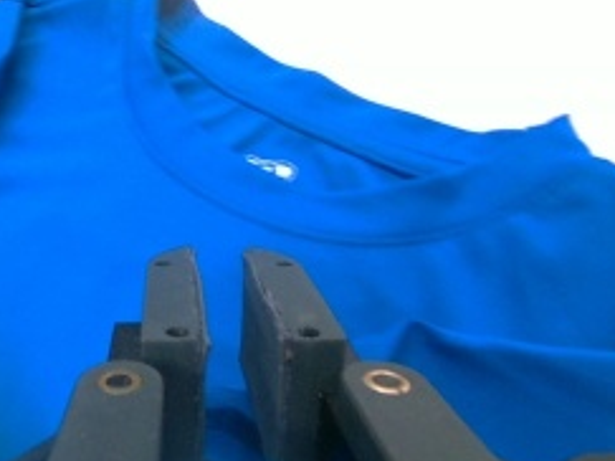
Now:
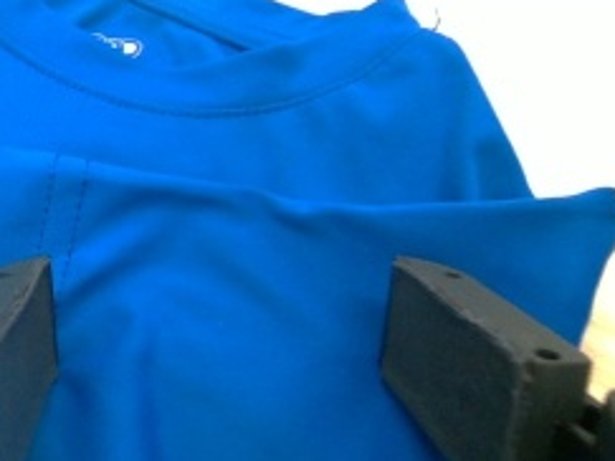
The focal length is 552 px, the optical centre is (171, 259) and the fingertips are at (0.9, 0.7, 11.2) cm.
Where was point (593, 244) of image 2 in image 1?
out of view
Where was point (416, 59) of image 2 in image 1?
[588, 190]
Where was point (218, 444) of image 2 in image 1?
out of view
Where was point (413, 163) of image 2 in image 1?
[587, 305]
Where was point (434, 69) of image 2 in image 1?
[609, 202]
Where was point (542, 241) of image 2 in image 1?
out of view
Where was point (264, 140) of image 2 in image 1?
[422, 271]
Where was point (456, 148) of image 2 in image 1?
out of view
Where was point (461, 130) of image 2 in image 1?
out of view
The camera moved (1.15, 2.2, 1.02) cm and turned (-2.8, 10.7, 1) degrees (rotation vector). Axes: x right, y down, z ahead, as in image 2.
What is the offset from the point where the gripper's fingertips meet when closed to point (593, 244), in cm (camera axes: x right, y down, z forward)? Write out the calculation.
In image 1: out of view, so can't triangulate
Estimated depth ≈ 9.2 cm
Right of the camera = (x - centre x) × depth / focal length = (593 - 171) × 9.2 / 552 = 7.0 cm
Down from the camera = (y - centre y) × depth / focal length = (244 - 259) × 9.2 / 552 = -0.2 cm
From the fingertips = (right, down, depth) - fingertips = (7.0, -0.2, 9.2) - (0.9, 0.7, 11.2) = (6.1, -0.9, -2.0) cm
Is that point where the fingertips would close? no
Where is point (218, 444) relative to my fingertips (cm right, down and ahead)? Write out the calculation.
In image 1: out of view, so can't triangulate
Estimated depth ≈ 8.7 cm
Right of the camera = (x - centre x) × depth / focal length = (218 - 171) × 8.7 / 552 = 0.7 cm
Down from the camera = (y - centre y) × depth / focal length = (444 - 259) × 8.7 / 552 = 2.9 cm
From the fingertips = (right, down, depth) - fingertips = (0.7, 2.9, 8.7) - (0.9, 0.7, 11.2) = (-0.2, 2.2, -2.5) cm
Is that point where the fingertips would close? maybe
